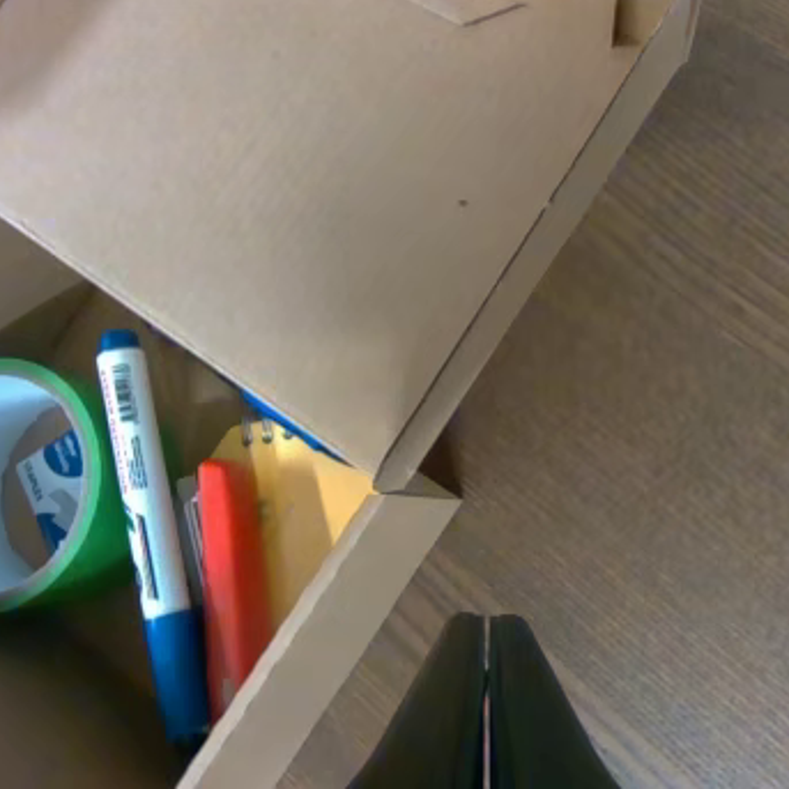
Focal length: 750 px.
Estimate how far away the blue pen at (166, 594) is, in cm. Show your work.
Real size ≈ 14.1 cm
Opposite edges: (119, 329), (193, 741)
Size in pixels = √((193 − 119)² + (741 − 329)²) = 419 px
Distance from the camera = focal length × real size ÷ size in pixels = 750 × 14.1 ÷ 419 = 25.2 cm
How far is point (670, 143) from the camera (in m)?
0.29
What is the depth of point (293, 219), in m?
0.20
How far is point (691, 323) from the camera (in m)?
0.28
